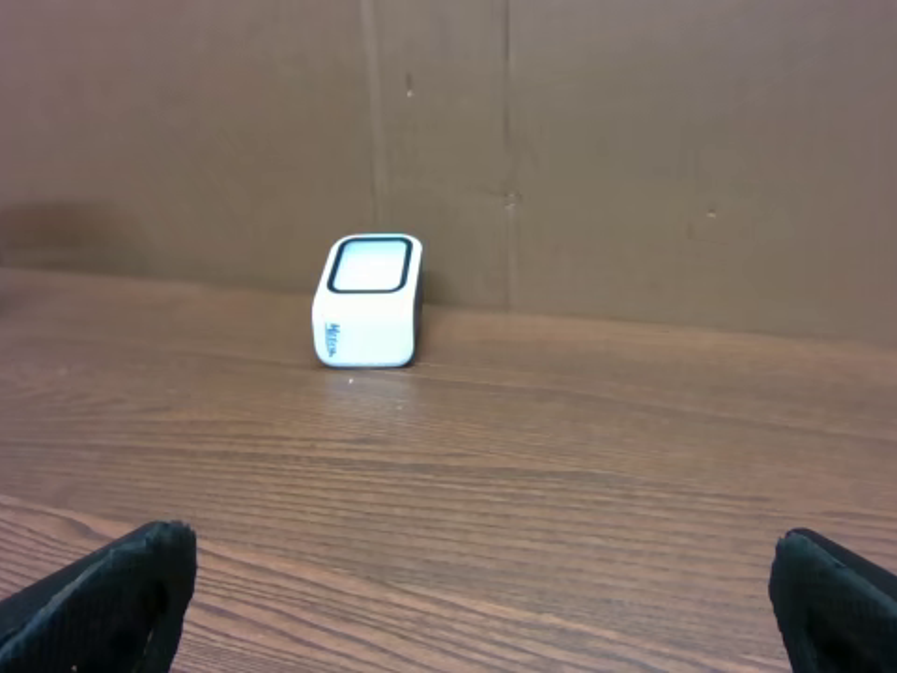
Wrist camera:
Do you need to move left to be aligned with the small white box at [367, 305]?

Yes

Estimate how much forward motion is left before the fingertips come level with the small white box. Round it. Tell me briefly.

Looks like 42 cm.

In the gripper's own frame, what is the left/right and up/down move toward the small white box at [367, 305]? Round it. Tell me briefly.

Shift 10 cm left and 13 cm down.

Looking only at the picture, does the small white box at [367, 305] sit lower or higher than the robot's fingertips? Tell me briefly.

In the picture, the small white box at [367, 305] appears higher than the robot's fingertips.

